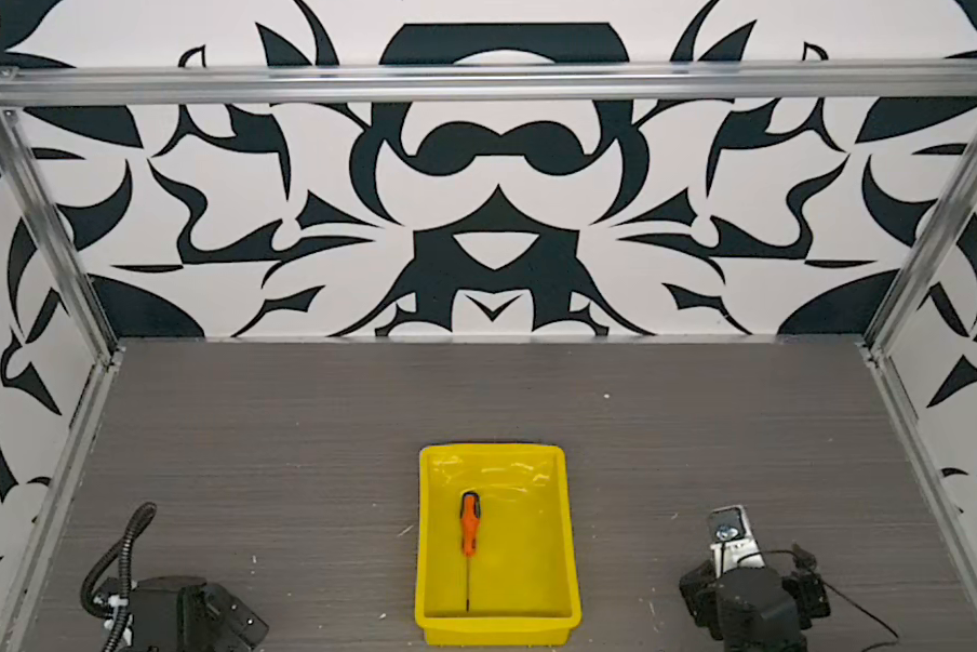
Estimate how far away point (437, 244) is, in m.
1.147
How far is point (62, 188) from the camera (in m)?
1.068
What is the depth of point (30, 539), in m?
1.082
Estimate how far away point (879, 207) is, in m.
1.107
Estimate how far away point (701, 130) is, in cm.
102.0
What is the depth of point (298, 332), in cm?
127.0
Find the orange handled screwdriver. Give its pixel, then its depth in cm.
(469, 509), 101.8 cm
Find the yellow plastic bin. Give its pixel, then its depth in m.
(495, 558), 0.996 m
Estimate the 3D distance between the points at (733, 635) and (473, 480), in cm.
42.2
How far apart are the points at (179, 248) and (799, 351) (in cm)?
92.6
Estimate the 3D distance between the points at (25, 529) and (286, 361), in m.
0.421
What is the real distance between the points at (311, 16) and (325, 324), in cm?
46.6
